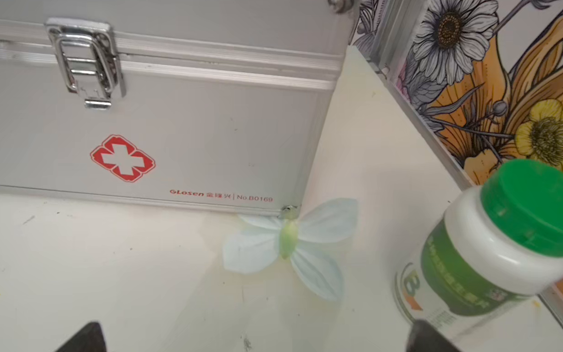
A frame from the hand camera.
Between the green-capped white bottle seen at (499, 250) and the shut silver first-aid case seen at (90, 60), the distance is 20.9 cm.
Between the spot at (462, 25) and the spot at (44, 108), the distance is 43.5 cm.
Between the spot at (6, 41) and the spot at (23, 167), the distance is 9.9 cm.
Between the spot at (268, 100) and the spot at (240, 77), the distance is 2.1 cm.
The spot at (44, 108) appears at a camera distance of 17.0 cm.
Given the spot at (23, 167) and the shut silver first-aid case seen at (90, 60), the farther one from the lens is the spot at (23, 167).
